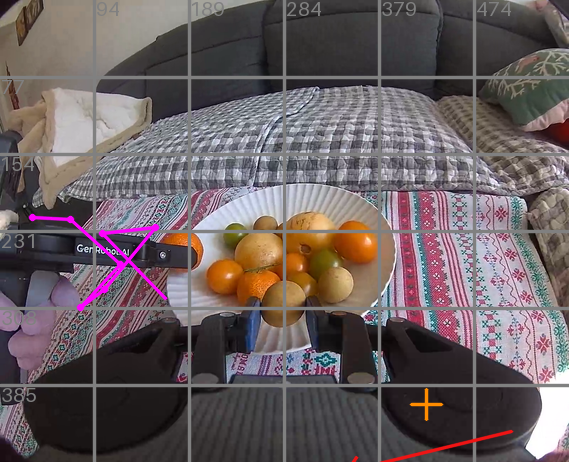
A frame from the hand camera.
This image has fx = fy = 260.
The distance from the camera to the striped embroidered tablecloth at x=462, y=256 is 22 centimeters.
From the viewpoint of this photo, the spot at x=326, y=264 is 21 centimeters away.
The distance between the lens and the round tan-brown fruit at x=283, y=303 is 13 centimeters.
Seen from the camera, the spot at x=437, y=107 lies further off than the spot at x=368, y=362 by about 48 centimeters.
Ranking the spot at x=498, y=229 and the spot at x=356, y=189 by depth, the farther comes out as the spot at x=356, y=189.
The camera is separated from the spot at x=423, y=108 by 48 centimeters.
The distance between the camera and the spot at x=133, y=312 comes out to 25 centimeters.
